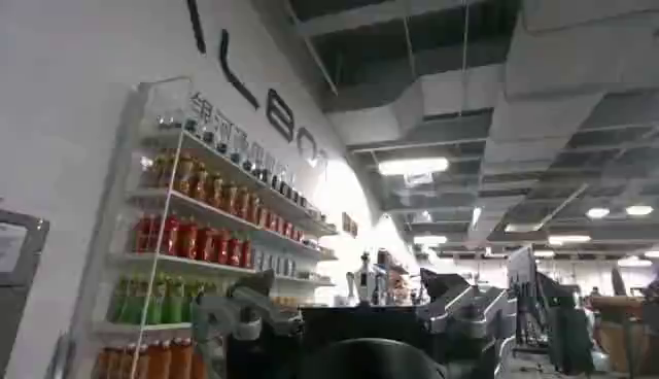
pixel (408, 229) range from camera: 5.0 m
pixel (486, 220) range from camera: 4.7 m
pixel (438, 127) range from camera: 3.4 m
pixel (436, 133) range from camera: 3.4 m
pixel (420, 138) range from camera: 3.4 m
